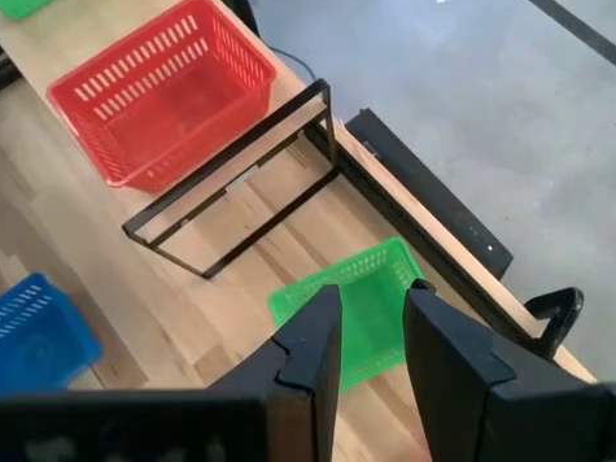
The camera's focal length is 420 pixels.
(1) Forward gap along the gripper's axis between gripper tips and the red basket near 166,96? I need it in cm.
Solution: 31.7 cm
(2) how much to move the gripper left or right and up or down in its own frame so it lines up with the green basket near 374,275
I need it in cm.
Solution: right 3.6 cm / down 16.6 cm
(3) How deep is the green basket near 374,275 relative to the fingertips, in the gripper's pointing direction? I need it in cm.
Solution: 34.4 cm
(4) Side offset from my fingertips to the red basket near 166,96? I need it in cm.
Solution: left 16.9 cm
